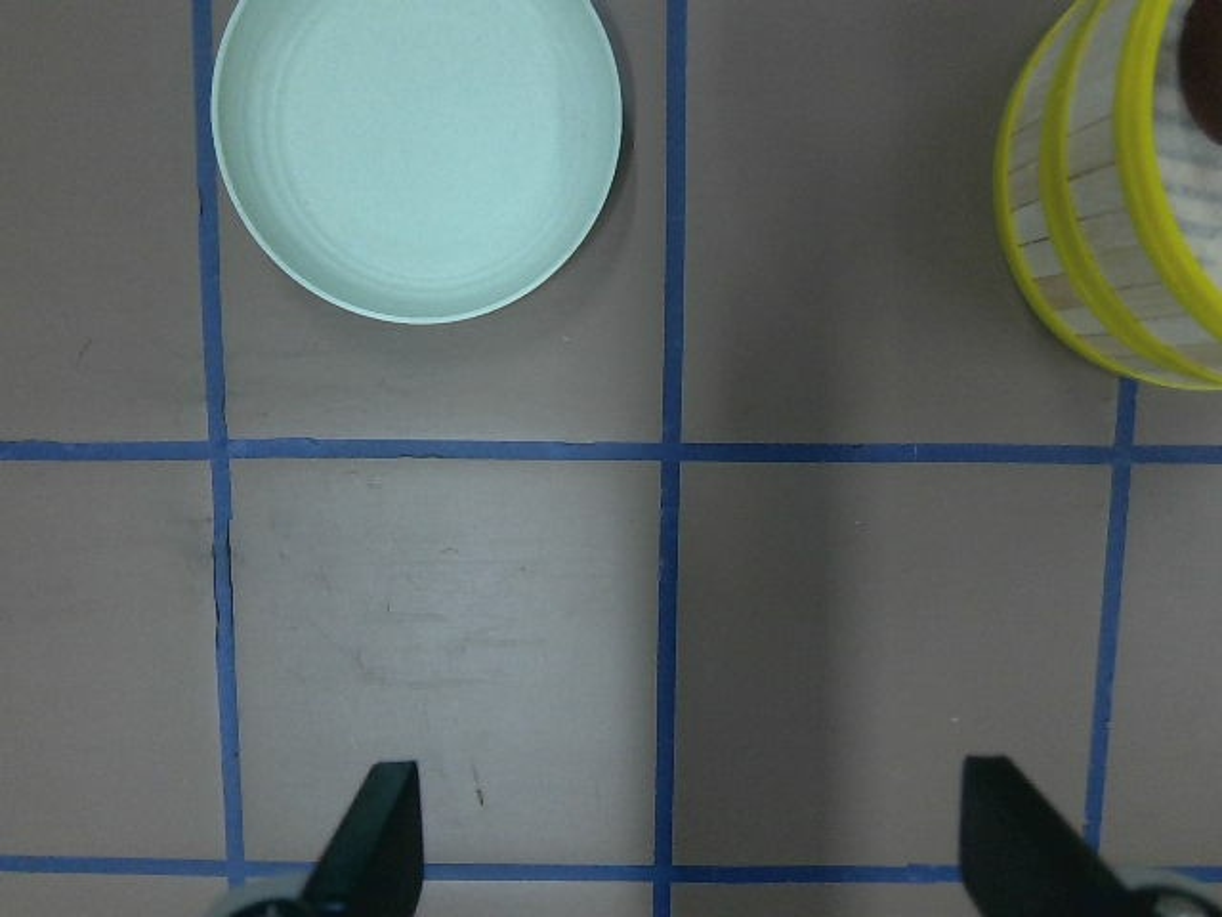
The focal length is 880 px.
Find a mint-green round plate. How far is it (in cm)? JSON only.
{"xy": [417, 151], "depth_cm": 45.1}
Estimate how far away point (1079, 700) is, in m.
0.485
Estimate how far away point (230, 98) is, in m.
0.433
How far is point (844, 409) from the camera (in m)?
0.468
